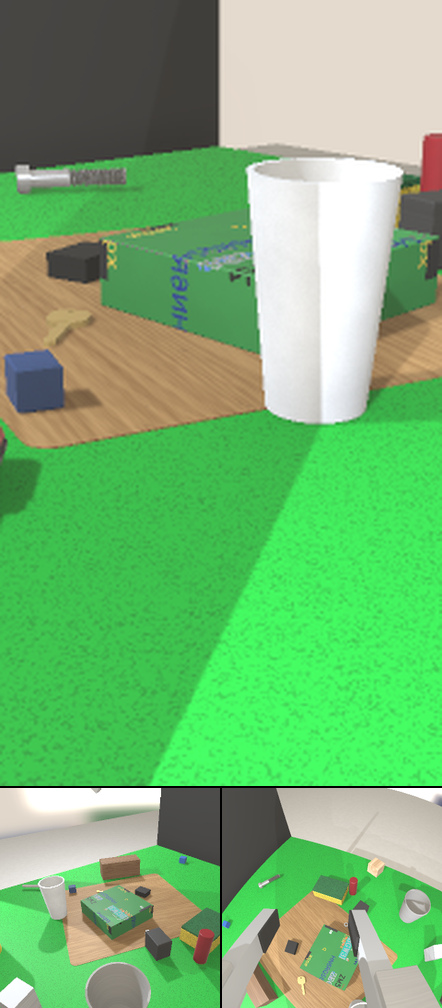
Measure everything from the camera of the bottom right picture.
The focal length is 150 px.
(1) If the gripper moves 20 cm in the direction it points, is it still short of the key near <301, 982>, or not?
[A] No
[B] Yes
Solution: A
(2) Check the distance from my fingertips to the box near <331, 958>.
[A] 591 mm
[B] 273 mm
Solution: B
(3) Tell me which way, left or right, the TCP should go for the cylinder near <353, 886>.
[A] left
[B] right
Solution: B
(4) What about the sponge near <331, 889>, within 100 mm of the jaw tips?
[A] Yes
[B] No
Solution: B
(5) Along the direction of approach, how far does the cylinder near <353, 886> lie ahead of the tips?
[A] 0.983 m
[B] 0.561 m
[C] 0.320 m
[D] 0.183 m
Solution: C
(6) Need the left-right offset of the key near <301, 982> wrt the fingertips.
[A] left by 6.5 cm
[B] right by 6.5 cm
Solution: A
